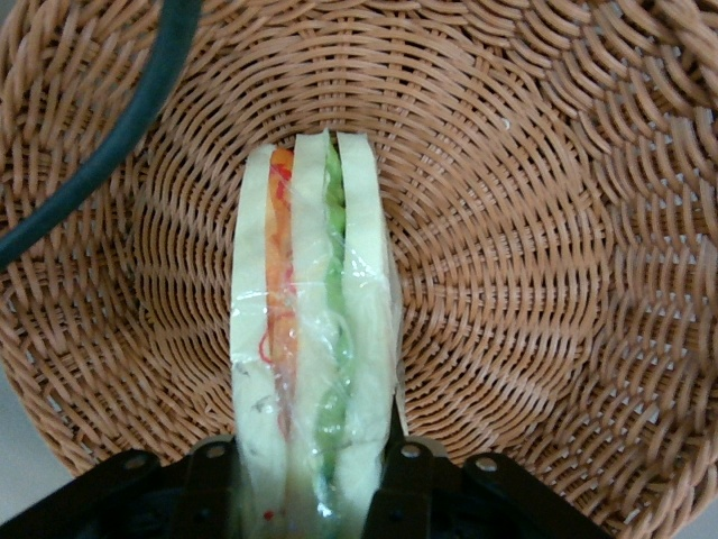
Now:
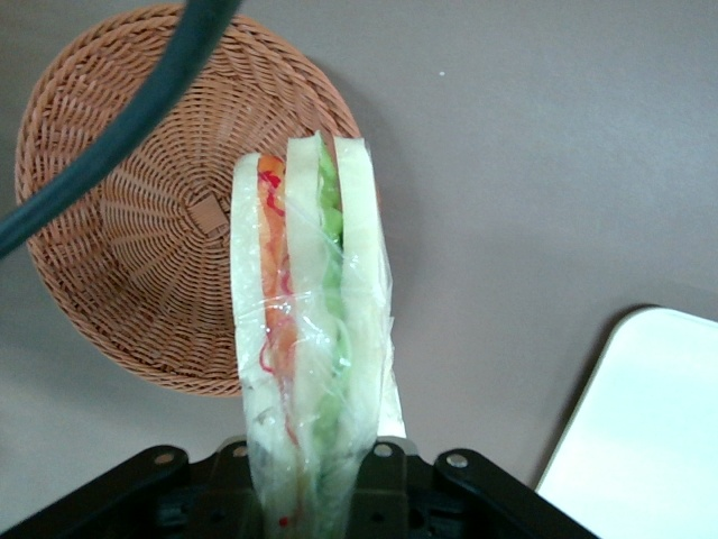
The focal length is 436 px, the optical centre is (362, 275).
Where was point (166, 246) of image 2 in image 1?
hidden
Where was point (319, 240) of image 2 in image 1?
moved
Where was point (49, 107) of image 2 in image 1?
out of view
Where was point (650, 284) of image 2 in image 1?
out of view
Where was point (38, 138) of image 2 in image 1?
[51, 44]
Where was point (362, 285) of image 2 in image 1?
moved
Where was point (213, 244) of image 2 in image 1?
hidden
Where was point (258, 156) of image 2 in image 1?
moved
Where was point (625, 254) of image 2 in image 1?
out of view
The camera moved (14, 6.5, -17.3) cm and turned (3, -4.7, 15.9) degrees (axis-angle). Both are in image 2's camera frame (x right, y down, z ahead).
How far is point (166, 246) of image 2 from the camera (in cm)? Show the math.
Match in image 1: hidden, so can't triangulate
Depth ~ 38.0 cm
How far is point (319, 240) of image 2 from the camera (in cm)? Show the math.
Match in image 1: it moved, so can't triangulate
Depth ~ 13.2 cm
